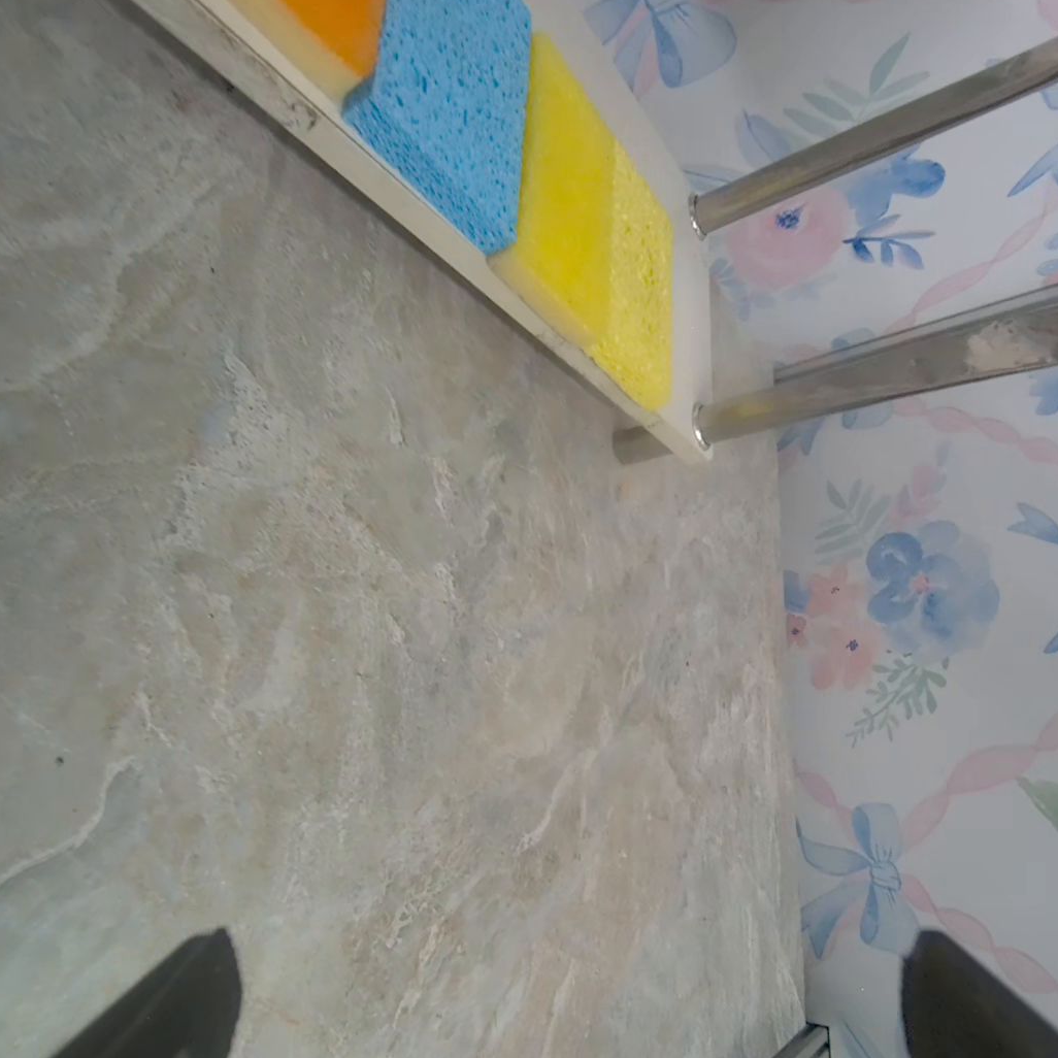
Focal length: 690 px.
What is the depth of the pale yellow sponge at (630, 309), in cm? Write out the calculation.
True size: about 12.9 cm
Edges: (630, 396), (632, 166)
Apparent size = sqrt((632 - 630)^2 + (396 - 166)^2) = 230 px
Distance = focal length * true size / apparent size = 690 * 12.9 / 230 = 38.7 cm
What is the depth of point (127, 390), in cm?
23.4
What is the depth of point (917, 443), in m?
0.847
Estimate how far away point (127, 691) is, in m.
0.223
